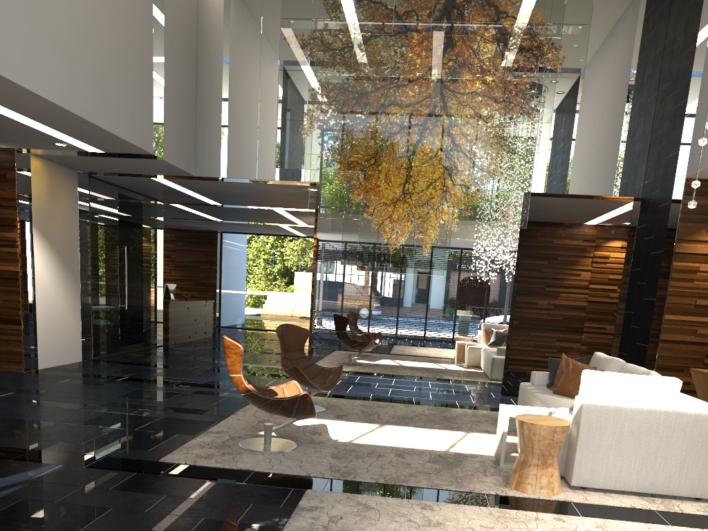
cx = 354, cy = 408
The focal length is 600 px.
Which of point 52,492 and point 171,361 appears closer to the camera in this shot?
point 52,492

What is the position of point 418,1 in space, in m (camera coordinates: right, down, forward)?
(0.75, -4.76, 6.96)

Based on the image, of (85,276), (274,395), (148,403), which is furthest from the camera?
(85,276)

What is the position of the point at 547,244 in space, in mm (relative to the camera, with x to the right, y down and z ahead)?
(3547, -3005, 10902)

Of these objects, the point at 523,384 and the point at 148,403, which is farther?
the point at 523,384

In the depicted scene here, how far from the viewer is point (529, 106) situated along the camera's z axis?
702 cm

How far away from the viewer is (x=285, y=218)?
12976mm

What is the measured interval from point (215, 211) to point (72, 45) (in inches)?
282

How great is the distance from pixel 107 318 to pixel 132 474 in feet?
21.7

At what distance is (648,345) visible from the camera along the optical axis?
7215mm

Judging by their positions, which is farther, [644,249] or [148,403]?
[644,249]

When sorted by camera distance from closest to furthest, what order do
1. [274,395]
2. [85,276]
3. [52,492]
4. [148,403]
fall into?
[52,492] < [274,395] < [148,403] < [85,276]

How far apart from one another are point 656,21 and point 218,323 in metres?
13.4

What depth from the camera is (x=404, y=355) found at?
28.4 ft

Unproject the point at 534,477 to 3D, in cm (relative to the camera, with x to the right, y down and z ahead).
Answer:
(128, 49, 423)

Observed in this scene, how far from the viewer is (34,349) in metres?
8.10

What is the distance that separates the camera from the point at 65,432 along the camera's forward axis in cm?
509

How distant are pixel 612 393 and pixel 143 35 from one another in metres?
6.37

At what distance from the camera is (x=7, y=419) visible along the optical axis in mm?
5405

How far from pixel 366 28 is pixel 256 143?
2133mm

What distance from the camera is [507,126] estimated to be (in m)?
7.09

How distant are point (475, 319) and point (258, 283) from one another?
10.8 meters

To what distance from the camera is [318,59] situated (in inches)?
283
